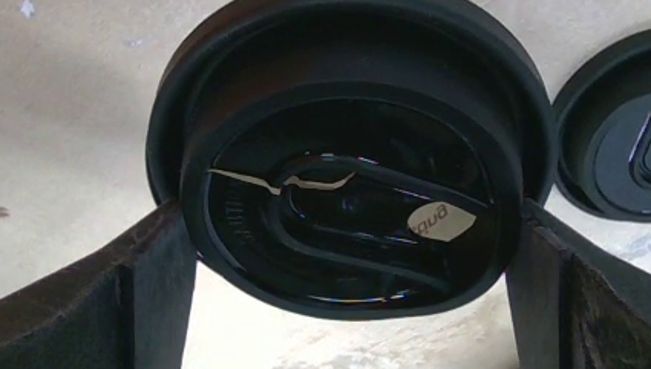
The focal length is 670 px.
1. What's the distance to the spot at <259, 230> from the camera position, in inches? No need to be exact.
It's 6 inches away.
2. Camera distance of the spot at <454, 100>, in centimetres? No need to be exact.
Somewhere near 11 centimetres.
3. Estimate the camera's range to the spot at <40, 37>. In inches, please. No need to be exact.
Maybe 9 inches.
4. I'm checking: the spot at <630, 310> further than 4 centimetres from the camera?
Yep.
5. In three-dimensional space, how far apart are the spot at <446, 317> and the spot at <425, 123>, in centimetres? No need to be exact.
Roughly 23 centimetres in a straight line.
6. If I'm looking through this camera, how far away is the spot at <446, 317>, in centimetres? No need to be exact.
Approximately 33 centimetres.
